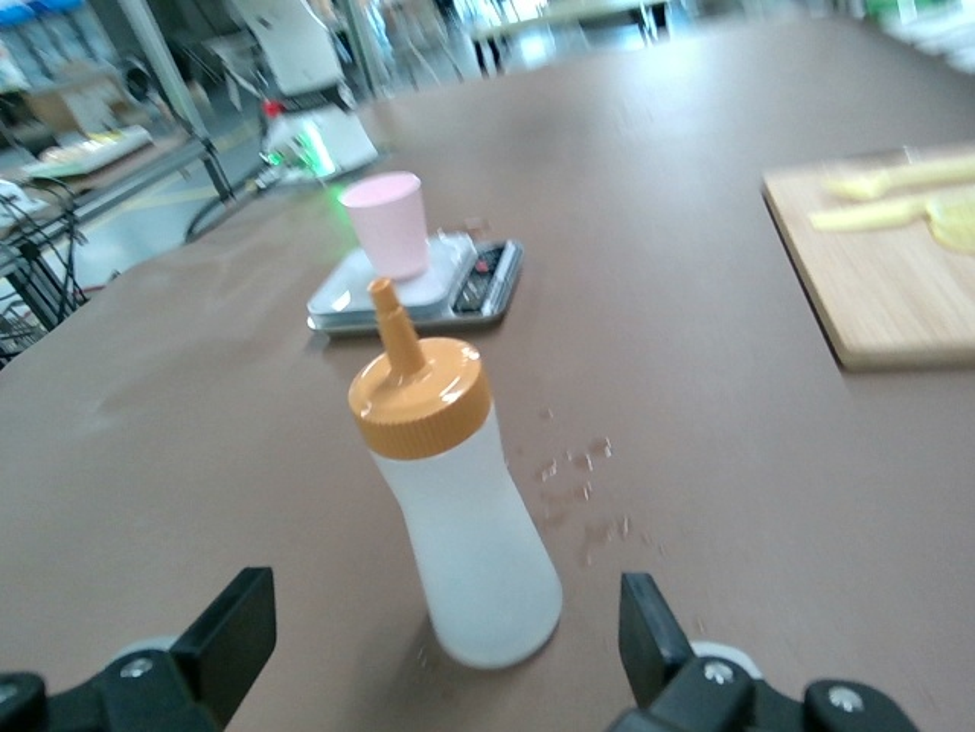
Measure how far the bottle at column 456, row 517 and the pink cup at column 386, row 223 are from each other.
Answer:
36.6 cm
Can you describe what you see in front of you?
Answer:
A squeeze bottle with an orange-yellow cap stands on a brown table between two black gripper fingers, with a pink cup on a scale behind it, some drops of liquid nearby and a board holding pale yellow utensils to the right.
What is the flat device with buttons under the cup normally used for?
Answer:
Weighing things
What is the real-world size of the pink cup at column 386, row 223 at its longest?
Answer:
10.7 cm
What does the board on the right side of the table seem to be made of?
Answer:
It looks like it is made of light-coloured wood.
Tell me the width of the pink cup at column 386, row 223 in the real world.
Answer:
6.4 cm
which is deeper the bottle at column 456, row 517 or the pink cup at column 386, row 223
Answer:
the pink cup
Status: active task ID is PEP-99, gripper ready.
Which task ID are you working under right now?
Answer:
The active task ID is PEP-99.
